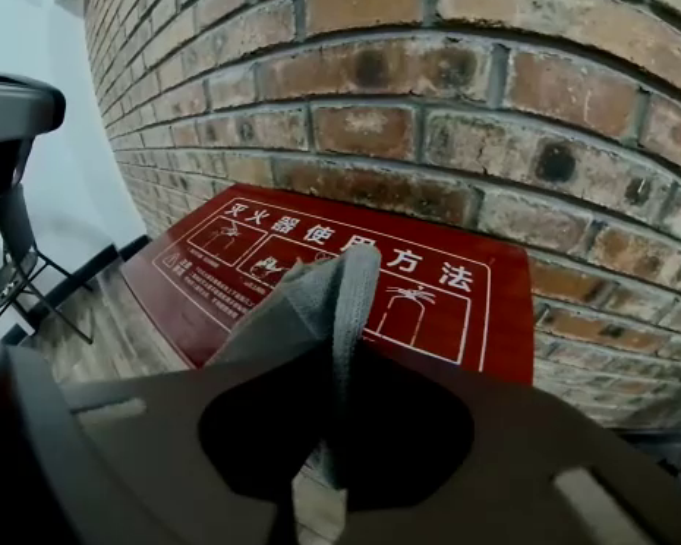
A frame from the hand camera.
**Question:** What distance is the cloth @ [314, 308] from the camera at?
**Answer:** 0.115 m

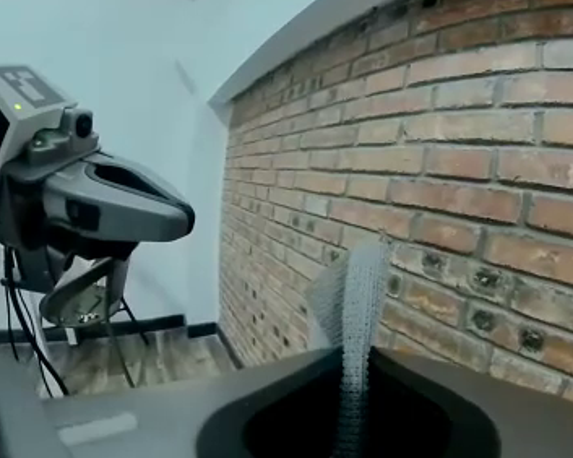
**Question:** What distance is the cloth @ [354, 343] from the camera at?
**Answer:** 0.092 m

